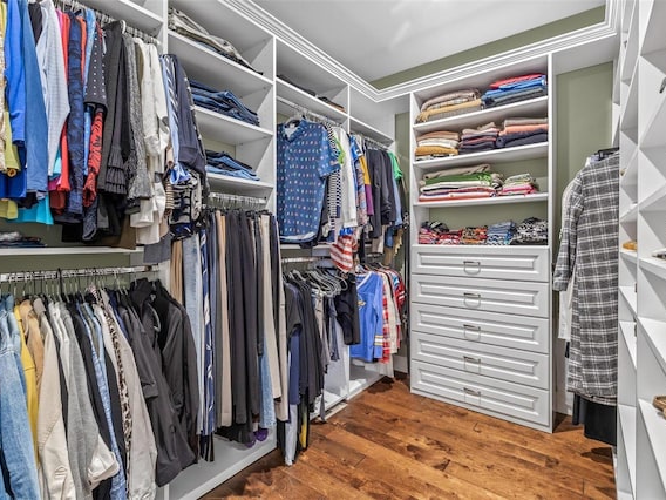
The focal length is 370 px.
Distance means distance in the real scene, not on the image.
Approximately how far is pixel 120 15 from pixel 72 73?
1.63 ft

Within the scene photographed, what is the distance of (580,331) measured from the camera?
1754mm

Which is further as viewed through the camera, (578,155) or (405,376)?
(405,376)

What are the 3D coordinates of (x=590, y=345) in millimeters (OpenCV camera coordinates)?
(1190, 442, 1715)

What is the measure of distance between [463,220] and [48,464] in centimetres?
283

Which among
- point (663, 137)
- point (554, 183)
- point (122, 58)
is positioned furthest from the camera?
point (554, 183)

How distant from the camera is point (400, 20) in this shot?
252 centimetres

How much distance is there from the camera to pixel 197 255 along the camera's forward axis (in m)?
1.58

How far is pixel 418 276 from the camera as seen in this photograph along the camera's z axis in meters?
2.84

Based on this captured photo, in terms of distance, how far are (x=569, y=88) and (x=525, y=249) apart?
121cm

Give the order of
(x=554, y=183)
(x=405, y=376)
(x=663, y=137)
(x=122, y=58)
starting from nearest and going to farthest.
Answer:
(x=663, y=137) → (x=122, y=58) → (x=554, y=183) → (x=405, y=376)

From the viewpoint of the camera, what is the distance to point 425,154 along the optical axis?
286cm

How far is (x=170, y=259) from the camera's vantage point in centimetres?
157

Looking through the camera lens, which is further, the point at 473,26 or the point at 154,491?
the point at 473,26

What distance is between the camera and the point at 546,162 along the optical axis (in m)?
2.62

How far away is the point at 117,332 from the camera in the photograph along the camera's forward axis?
1.29 m

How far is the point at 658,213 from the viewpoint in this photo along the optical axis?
110 centimetres

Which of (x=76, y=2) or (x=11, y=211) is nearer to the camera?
(x=11, y=211)

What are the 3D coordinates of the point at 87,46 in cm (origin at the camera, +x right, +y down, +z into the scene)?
(-84, -69, 123)

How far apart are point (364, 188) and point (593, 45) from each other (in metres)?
1.59

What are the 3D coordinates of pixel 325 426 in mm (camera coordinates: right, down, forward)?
(-51, 1146, 2378)

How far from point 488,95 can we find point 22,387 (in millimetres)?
2901

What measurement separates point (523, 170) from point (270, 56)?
196 centimetres
